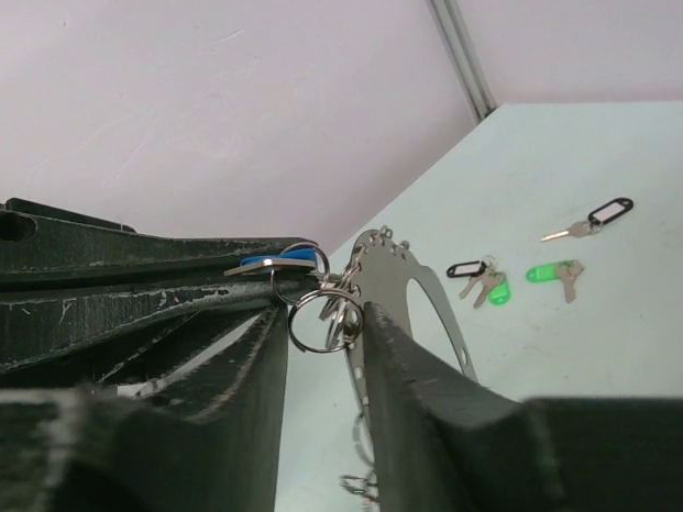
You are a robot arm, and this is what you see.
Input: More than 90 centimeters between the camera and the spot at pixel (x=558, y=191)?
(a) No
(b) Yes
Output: a
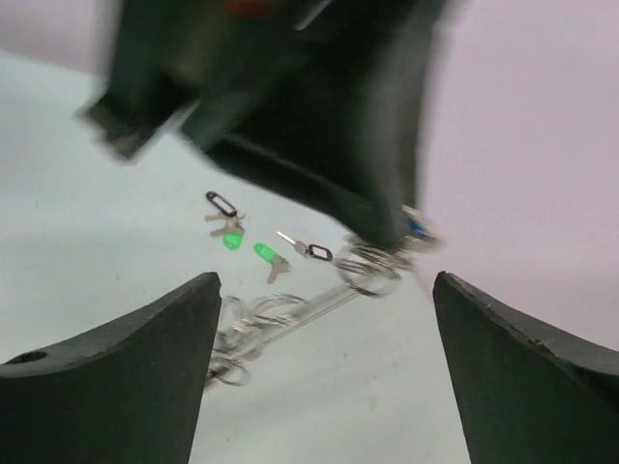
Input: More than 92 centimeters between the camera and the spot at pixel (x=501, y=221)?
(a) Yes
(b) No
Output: b
